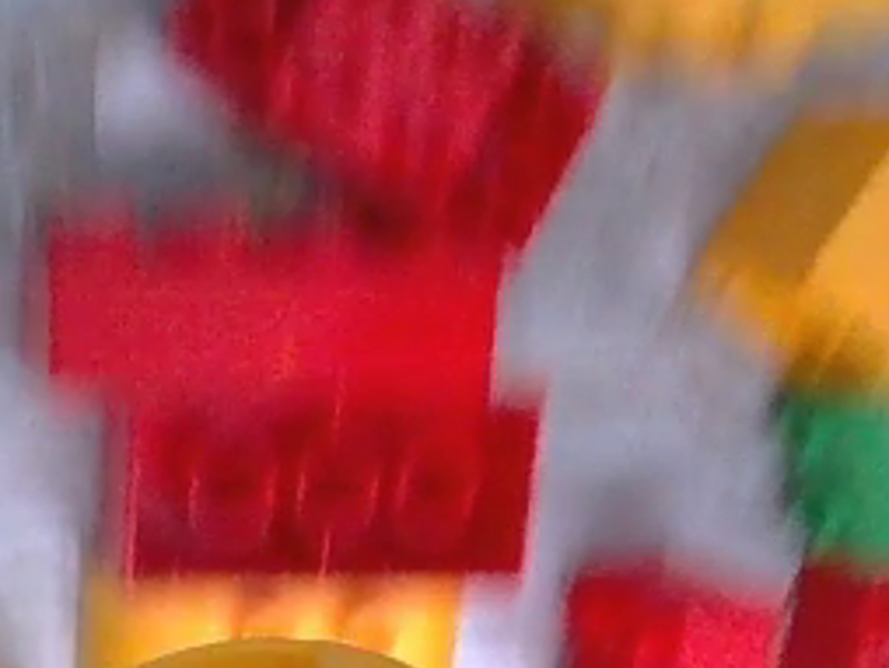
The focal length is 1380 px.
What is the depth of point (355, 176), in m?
0.201
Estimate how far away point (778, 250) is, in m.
0.222
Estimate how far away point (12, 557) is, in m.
0.212
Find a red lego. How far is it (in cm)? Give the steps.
Pixel: (302, 484)
Edge pixels: (117, 487), (530, 487)
Size in pixels = 530 - 117 = 413 px
Real size: about 6.4 cm
Depth = focal length * real size / size in pixels = 1380 * 6.4 / 413 = 21.4 cm
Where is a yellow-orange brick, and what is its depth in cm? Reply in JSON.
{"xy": [883, 215], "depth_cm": 21.3}
